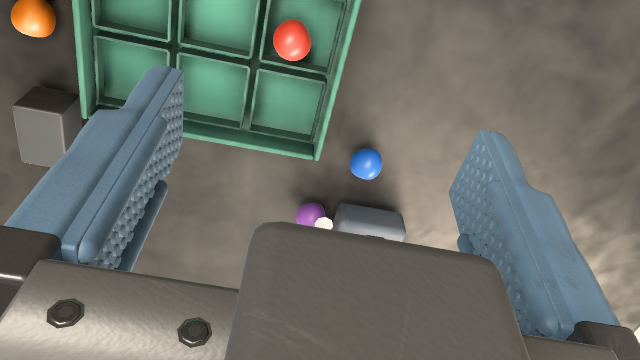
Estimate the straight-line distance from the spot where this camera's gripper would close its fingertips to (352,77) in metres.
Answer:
0.177

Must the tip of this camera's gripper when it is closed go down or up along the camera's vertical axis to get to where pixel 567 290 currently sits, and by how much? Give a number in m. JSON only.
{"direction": "down", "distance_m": 0.039}

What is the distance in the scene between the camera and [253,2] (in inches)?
11.40

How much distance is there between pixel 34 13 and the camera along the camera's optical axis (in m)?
0.278

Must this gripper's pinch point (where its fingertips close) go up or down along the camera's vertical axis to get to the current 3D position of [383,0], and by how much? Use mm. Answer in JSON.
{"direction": "up", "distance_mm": 97}

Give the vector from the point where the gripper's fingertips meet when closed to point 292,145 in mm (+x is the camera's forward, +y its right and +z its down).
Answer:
(175, -22, -10)

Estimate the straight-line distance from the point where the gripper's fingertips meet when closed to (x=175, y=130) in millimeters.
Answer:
49

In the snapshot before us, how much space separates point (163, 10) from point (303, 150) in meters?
0.126

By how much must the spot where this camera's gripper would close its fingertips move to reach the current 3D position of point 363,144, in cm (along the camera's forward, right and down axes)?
(19.9, 3.1, -1.2)

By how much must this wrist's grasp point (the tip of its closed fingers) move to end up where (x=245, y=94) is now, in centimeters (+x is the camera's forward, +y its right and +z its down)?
(15.5, -5.2, -4.2)

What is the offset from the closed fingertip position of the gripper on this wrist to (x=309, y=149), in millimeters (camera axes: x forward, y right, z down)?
(176, -10, -7)

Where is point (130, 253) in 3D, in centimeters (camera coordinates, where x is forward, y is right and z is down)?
(11.5, -4.6, 1.8)

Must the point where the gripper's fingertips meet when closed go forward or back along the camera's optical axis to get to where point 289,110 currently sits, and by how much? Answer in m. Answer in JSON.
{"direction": "forward", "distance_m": 0.176}

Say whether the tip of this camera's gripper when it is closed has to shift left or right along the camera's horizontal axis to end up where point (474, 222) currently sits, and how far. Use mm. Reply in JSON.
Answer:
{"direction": "right", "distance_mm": 45}

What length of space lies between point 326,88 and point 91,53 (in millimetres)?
152

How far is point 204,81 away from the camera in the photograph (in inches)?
12.59

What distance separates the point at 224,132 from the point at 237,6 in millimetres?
84

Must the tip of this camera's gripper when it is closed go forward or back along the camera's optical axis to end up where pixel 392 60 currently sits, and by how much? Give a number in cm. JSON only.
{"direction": "forward", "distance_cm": 16.0}

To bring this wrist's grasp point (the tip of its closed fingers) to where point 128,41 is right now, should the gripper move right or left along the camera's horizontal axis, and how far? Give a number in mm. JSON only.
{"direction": "left", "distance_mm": 121}

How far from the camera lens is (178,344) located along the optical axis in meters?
0.065
